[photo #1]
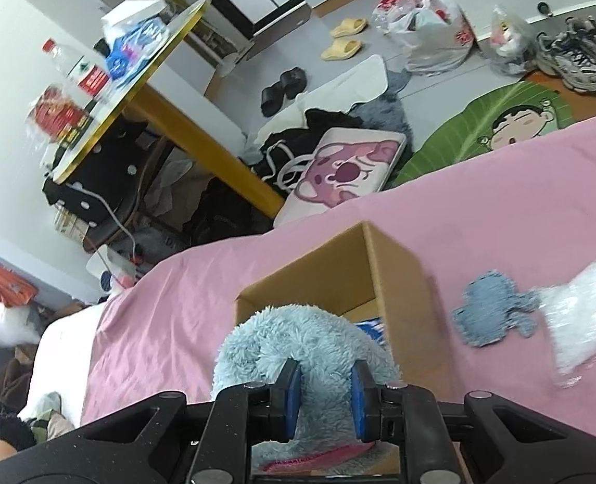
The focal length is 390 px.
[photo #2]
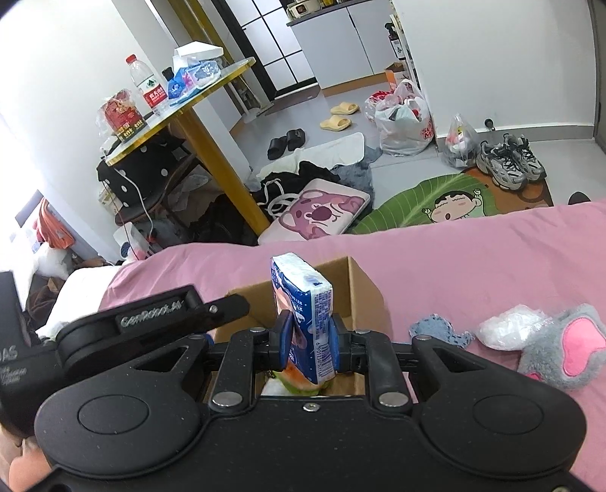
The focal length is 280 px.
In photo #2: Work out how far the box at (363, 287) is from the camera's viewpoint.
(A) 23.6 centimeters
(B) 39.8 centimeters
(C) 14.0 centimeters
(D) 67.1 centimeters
A
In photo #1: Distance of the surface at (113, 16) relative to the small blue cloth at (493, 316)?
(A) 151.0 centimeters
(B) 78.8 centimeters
B
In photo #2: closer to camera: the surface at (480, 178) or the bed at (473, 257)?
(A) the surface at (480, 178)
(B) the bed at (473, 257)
B
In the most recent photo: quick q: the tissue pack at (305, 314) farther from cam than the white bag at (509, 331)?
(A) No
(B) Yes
A
